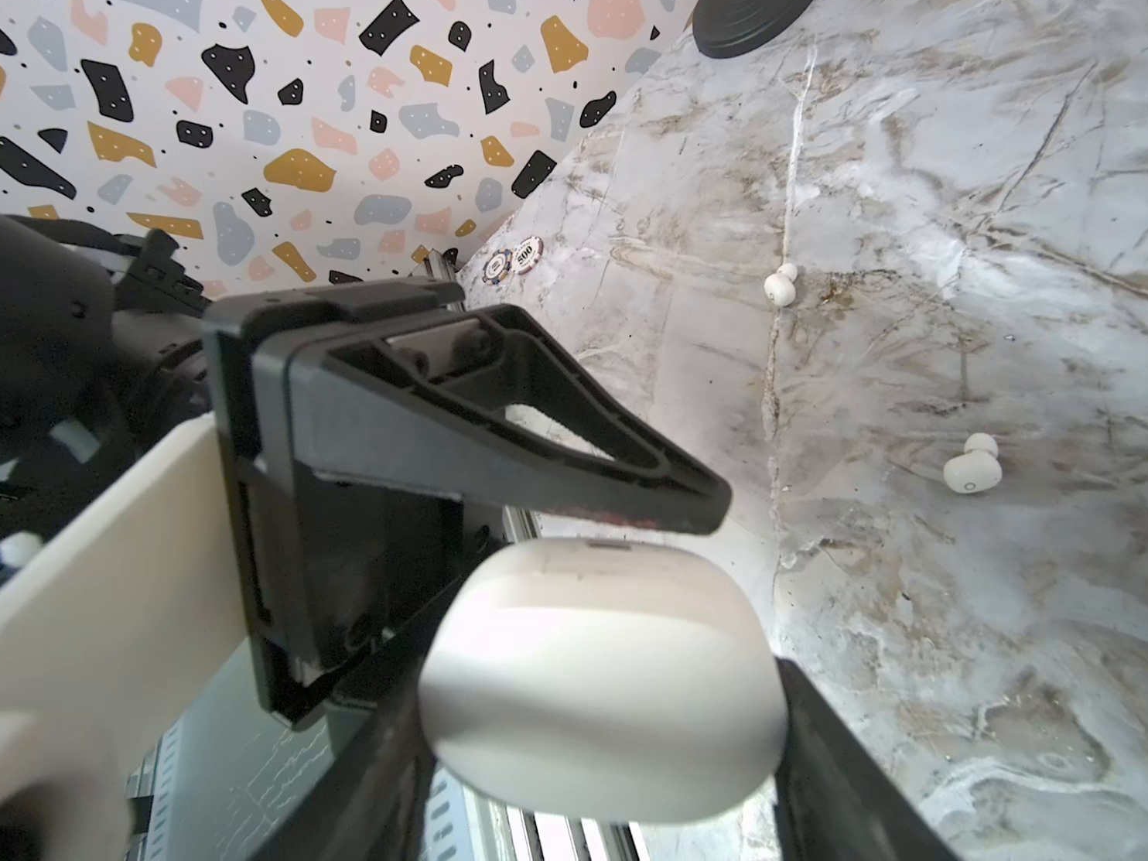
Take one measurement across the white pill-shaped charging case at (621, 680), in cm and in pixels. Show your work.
Real size ≈ 5.9 cm
Edge pixels: (421, 673), (783, 687)
Size in pixels = √((783 - 421)² + (687 - 673)²) = 362 px
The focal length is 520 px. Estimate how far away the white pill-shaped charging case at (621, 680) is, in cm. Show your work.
Distance = focal length × real size / size in pixels = 520 × 5.9 / 362 = 8.5 cm
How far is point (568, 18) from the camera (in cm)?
52.3
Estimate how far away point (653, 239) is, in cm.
41.9
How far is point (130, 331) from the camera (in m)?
0.150
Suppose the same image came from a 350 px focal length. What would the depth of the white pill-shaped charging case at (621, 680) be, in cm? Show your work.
Distance = focal length × real size / size in pixels = 350 × 5.9 / 362 = 5.7 cm
